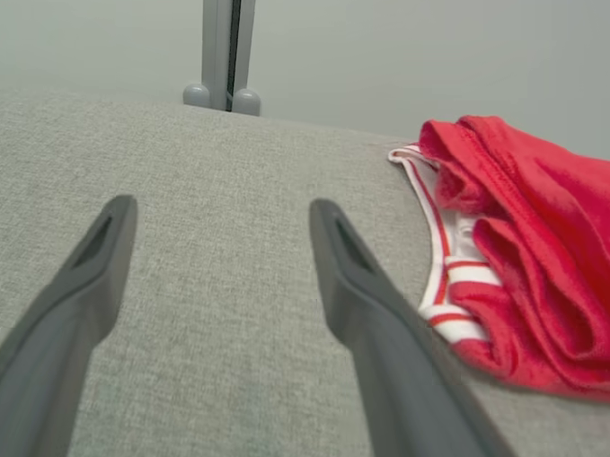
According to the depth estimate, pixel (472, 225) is 20.9 cm from the camera.
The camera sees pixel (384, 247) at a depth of 22.3 cm.
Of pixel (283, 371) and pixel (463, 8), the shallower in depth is pixel (283, 371).
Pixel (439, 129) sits 25.8 cm from the camera.
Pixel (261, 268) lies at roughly 19.6 cm from the camera.
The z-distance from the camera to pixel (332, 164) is 27.6 cm.
